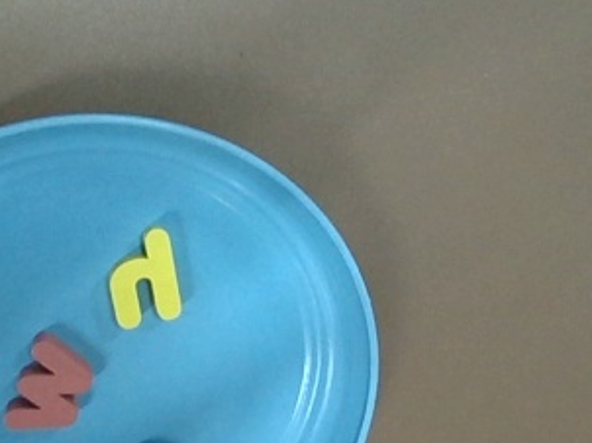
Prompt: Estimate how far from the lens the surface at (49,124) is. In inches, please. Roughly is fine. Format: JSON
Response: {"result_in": 9}

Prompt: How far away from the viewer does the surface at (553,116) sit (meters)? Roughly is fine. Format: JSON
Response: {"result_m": 0.30}

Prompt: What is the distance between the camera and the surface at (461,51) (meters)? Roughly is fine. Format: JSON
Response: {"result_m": 0.28}

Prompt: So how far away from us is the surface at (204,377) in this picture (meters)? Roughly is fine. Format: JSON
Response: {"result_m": 0.28}

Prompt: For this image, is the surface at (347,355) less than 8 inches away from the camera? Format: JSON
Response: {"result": false}

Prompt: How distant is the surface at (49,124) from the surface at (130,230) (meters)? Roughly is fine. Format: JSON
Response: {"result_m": 0.05}

